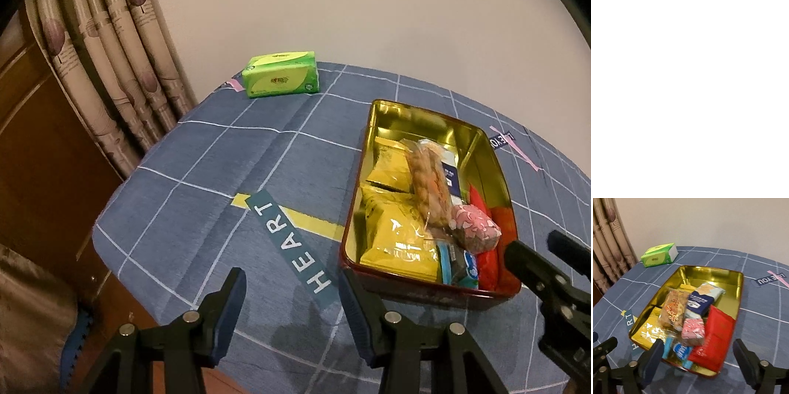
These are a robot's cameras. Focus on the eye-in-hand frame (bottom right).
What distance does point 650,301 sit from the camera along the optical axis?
0.241 m

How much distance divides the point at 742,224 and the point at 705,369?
18.84 inches

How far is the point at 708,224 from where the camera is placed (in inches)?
16.79

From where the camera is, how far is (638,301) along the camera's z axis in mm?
323

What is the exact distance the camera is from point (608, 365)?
9.4cm

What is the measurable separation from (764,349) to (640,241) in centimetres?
89.7

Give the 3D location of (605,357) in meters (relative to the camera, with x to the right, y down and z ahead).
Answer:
(-0.102, 0.066, 0.091)

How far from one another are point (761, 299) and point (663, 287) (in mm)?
242

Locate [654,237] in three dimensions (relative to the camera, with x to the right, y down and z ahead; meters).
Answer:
(-0.228, -0.370, 0.626)

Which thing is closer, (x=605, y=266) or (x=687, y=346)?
(x=687, y=346)

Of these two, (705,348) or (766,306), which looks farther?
(766,306)

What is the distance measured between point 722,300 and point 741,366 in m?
0.203

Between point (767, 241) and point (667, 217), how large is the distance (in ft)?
1.579

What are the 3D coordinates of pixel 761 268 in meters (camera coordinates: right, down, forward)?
(0.239, -0.104, 0.335)

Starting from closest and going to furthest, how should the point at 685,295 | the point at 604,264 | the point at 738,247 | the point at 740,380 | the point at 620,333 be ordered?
1. the point at 740,380
2. the point at 685,295
3. the point at 620,333
4. the point at 738,247
5. the point at 604,264

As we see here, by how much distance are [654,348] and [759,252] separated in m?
0.484

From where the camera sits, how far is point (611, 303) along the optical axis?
35.8cm

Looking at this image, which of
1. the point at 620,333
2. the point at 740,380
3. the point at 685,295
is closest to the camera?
the point at 740,380

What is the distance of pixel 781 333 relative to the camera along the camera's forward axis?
0.573 feet

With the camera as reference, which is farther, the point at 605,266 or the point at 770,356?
the point at 605,266

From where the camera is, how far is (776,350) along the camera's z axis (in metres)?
0.155

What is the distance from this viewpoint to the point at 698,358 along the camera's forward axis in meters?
0.153

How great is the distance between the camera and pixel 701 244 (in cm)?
51.4
